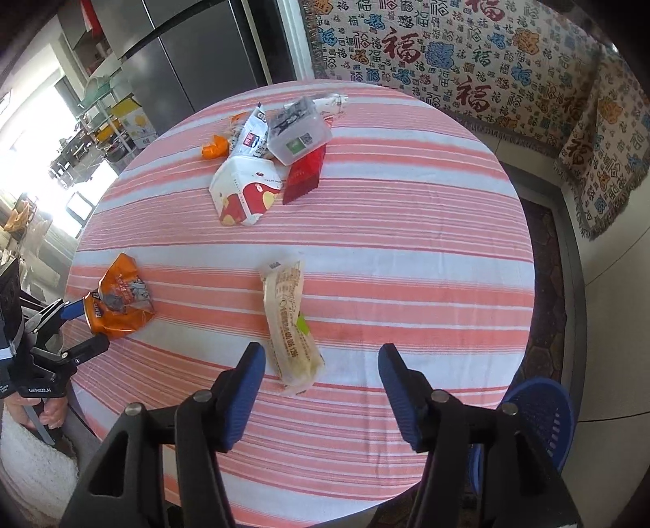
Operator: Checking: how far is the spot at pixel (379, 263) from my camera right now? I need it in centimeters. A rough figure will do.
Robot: 19 centimeters
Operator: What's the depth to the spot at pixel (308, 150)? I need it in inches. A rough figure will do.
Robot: 8 inches
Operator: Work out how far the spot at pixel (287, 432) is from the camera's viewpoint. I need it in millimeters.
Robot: 138 millimeters
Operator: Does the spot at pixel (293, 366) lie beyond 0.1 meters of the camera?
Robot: yes
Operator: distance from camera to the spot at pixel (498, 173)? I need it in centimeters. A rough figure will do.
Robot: 21 centimeters
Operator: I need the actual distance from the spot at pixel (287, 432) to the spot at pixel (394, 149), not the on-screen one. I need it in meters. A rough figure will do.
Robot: 0.29 meters
